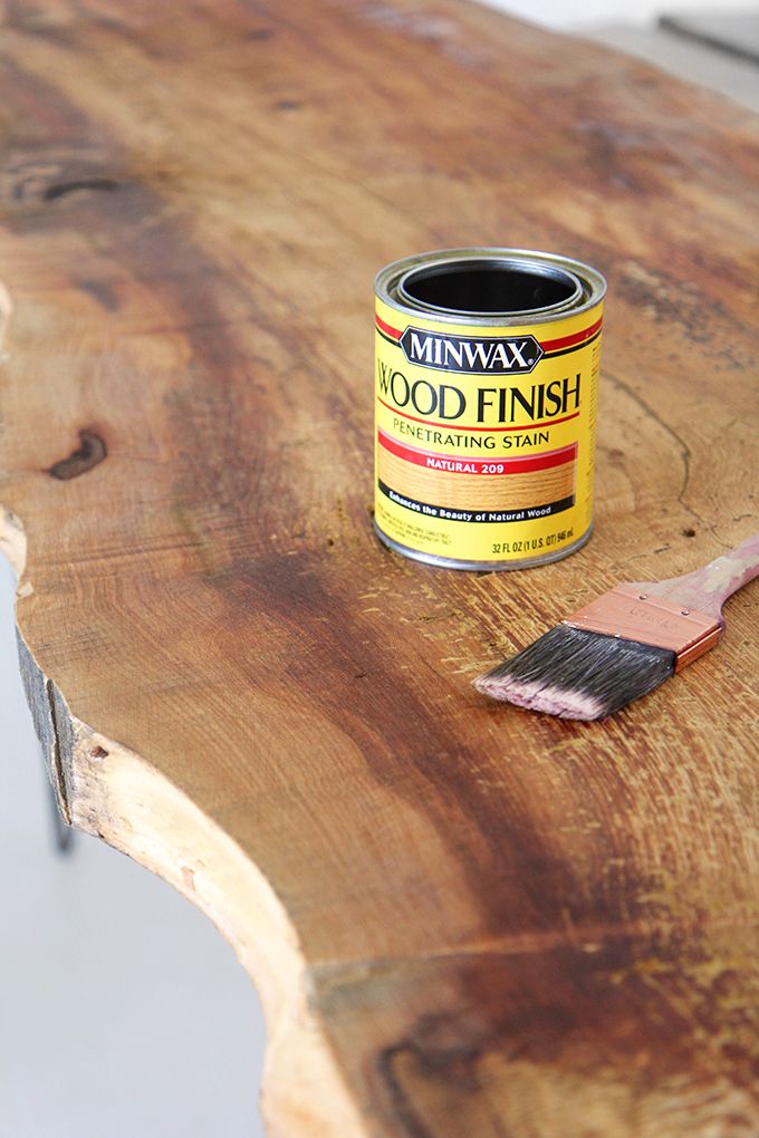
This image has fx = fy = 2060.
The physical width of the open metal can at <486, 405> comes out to 10.0 cm.
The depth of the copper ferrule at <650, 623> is 90.0 cm.
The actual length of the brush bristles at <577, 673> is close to 8.4 cm.
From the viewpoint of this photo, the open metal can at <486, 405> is 92.7 cm away.
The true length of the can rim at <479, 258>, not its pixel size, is 10.7 cm.
